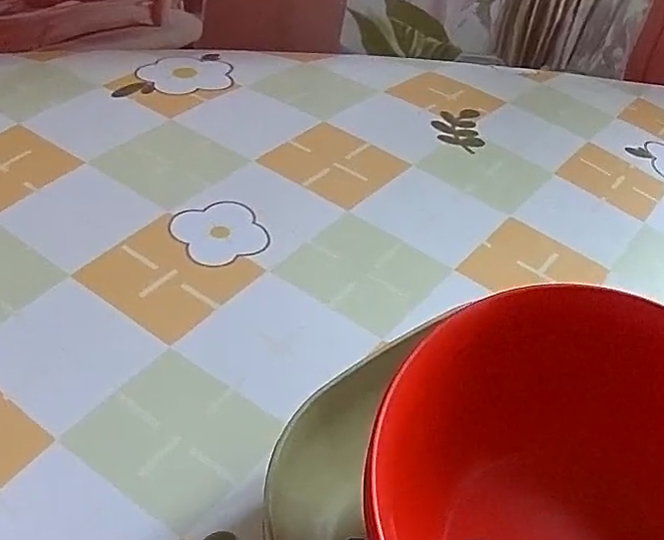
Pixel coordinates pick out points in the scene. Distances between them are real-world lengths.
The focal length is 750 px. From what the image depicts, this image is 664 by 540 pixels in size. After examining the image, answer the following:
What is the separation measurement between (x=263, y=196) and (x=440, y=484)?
191 mm

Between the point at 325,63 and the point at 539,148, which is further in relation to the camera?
the point at 325,63

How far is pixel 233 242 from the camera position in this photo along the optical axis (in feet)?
1.042

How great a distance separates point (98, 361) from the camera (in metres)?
0.261

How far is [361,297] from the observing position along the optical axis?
305mm

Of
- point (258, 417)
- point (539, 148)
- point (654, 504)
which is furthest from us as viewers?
point (539, 148)

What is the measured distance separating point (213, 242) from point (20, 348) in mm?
94

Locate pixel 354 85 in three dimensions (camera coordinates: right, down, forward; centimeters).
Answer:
(1.2, -11.0, 43.8)

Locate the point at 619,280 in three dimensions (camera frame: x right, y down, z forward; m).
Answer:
(0.137, 0.003, 0.341)

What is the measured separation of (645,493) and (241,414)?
136 millimetres

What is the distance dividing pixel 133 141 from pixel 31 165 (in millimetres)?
53

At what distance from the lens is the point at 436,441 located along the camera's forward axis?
182 millimetres

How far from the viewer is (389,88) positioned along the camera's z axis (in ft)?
1.452

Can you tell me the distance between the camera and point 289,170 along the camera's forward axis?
0.362 m

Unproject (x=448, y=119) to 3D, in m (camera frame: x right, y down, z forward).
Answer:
(0.065, -0.088, 0.424)

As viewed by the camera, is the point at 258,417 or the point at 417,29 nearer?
the point at 258,417

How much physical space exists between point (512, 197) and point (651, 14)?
402 mm

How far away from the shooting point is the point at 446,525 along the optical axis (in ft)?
0.608

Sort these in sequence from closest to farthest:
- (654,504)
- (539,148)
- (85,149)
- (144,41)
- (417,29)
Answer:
(654,504), (85,149), (539,148), (144,41), (417,29)

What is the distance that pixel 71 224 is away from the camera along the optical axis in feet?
1.025

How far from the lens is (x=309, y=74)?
0.443 m

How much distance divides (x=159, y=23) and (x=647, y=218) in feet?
1.258

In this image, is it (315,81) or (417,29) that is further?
(417,29)
